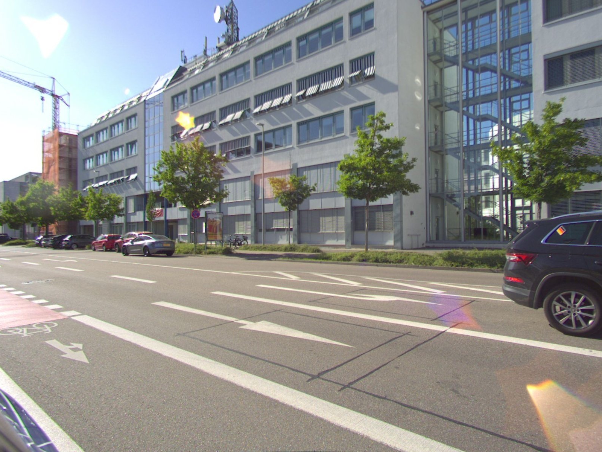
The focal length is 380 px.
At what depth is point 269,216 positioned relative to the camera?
1340 inches

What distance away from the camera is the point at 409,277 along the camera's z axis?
38.9 feet

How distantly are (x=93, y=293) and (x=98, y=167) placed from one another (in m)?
57.6

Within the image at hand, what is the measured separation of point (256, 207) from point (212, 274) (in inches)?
862

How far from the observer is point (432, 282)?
10.4 meters

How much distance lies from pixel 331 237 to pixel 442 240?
941 cm

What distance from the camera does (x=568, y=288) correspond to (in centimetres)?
496

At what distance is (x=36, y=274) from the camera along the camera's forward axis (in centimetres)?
1500

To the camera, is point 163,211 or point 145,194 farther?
point 145,194

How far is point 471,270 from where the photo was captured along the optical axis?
14234mm

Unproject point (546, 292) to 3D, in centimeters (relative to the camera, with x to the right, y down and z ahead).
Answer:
(348, 91, 522)

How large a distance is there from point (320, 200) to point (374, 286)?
2058 cm

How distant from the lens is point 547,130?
15.8 meters

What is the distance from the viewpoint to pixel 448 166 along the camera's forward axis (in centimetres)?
3227

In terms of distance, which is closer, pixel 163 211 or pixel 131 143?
pixel 163 211

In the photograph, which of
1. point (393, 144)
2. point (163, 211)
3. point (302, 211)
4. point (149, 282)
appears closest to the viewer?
point (149, 282)

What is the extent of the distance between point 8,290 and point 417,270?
1335 cm

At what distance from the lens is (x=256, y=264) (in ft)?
61.9

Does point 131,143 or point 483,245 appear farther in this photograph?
point 131,143

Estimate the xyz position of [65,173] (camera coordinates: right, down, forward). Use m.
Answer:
(-42.79, -9.29, 69.43)

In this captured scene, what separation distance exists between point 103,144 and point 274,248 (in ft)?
143

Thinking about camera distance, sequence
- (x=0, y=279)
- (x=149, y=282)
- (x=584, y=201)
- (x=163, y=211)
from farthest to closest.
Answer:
(x=163, y=211) → (x=584, y=201) → (x=0, y=279) → (x=149, y=282)

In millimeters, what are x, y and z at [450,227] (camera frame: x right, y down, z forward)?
(13008, 147, 32175)
